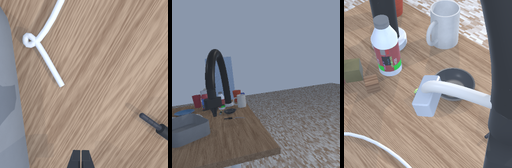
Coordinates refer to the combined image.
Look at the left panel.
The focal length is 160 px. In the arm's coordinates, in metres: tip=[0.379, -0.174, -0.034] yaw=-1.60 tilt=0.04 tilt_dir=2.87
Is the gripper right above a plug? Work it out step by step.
Plug: at (161, 129)
Going straight down, the gripper lands at: (81, 128)
Gap right in the image ≈ 0.092 m
Gap up in the image ≈ 0.008 m
Image right, in the arm's axes = (cos(yaw), sin(yaw)) = (cos(-1.60), sin(-1.60)) = (-0.029, -1.000)
Image up, in the arm's axes = (-sin(yaw), cos(yaw)) = (1.000, -0.029)
Move = gap right · image right + gap up · image up = 0.092 · (-0.029, -1.000) + 0.008 · (1.000, -0.029) = (0.005, -0.092) m
Target = tip + move = (0.379, -0.174) + (0.005, -0.092) = (0.384, -0.266) m
Length of the move = √(0.005² + (-0.092)²) = 0.092 m
Lined up (within 0.02 m)? 0.092 ≥ 0.02, so no
